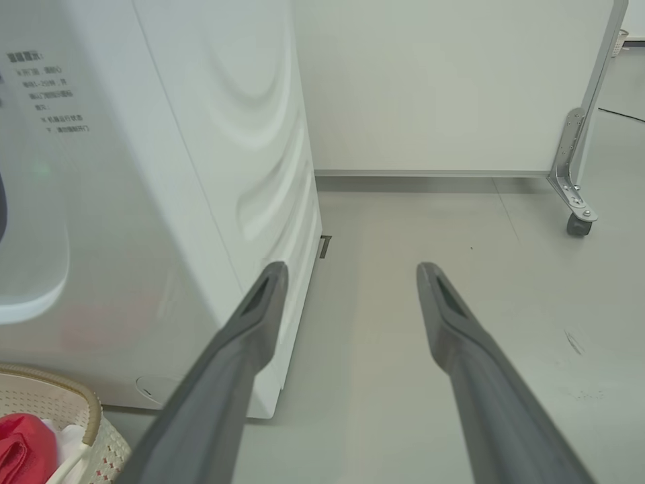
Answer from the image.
- What distance separates the spot at pixel (x=569, y=279) from the spot at pixel (x=379, y=283) in centimeters? Round it.
- approximately 37 centimeters
- How much depth separates the spot at pixel (x=36, y=156) from the spot at pixel (x=379, y=283) in centimeters? Round it.
- approximately 44 centimeters
- Out of the castor at (x=574, y=221) and the spot at pixel (x=102, y=439), which one is the farther away?
- the castor at (x=574, y=221)
- Please give distance of the spot at pixel (x=223, y=117) from the castor at (x=574, y=221). Measure in centimeters. Round it.
- approximately 75 centimeters
- I'm checking: the spot at pixel (x=223, y=117) further than 80 centimeters from the camera?
- no
- From where this photo was taken, how far away is the spot at pixel (x=560, y=71) in centimeters? Round it.
- approximately 67 centimeters
